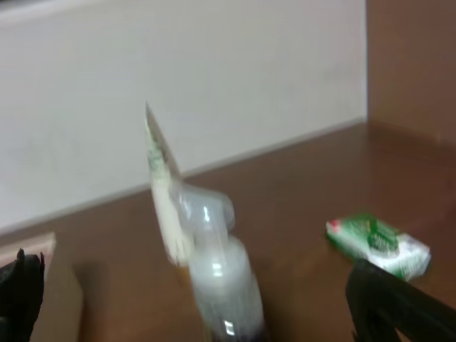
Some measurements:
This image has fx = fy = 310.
how far forward along the gripper's axis is the green packet located at (366,238) relative to the finger tips
Give it in cm.

~20.0 centimeters

Does the green packet located at (366,238) lie left or right of the jaws?

right

